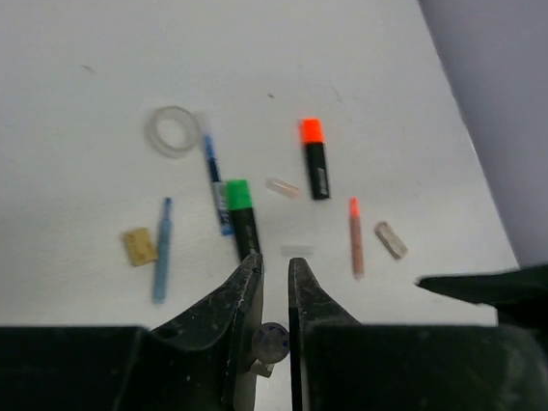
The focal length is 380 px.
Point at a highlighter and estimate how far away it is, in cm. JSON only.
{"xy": [312, 132], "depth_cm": 48.4}
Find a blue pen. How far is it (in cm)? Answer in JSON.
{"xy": [161, 267], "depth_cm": 36.4}
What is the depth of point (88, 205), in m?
0.351
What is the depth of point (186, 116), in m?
0.417
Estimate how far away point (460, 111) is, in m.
0.687
